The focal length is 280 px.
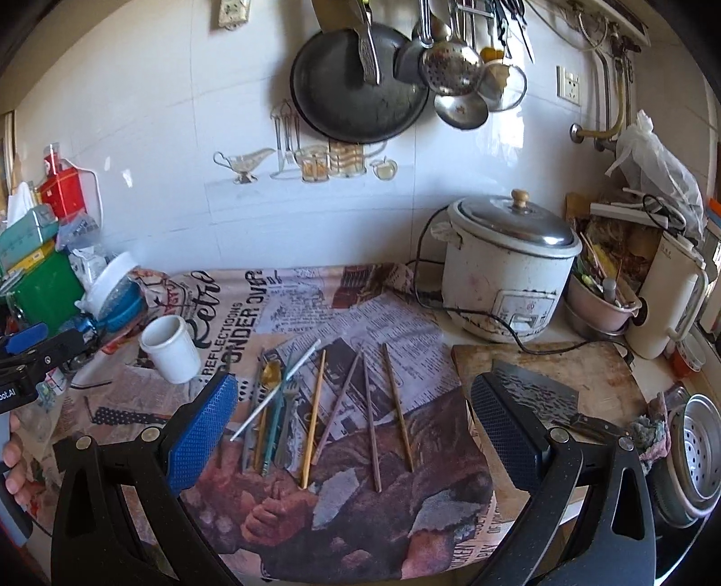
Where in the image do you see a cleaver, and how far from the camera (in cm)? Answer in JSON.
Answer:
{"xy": [536, 391], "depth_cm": 33.4}

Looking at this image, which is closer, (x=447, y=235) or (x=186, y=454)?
(x=186, y=454)

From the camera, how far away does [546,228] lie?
0.353m

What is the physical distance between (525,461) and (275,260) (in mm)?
607

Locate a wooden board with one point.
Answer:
(599,361)

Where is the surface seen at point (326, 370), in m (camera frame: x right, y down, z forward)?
(-0.040, 0.115, 0.431)

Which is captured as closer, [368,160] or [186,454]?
[186,454]

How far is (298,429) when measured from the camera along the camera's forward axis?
34.6 centimetres

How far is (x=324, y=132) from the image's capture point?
1.415 feet

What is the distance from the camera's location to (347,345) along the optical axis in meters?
0.479

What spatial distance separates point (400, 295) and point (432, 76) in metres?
0.443

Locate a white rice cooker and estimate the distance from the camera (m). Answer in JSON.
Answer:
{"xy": [507, 266], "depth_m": 0.358}

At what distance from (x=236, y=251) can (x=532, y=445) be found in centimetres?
63.6

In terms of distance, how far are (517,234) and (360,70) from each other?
34.8 centimetres

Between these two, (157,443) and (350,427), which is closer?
(157,443)

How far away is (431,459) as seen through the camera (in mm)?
300

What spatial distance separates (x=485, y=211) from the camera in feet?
1.308

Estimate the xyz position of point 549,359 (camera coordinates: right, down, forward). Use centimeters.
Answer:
(34.4, 10.6, 38.9)

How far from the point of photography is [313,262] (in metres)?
0.615

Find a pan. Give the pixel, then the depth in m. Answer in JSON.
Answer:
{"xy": [355, 85], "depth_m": 0.348}

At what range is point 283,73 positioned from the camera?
0.379m
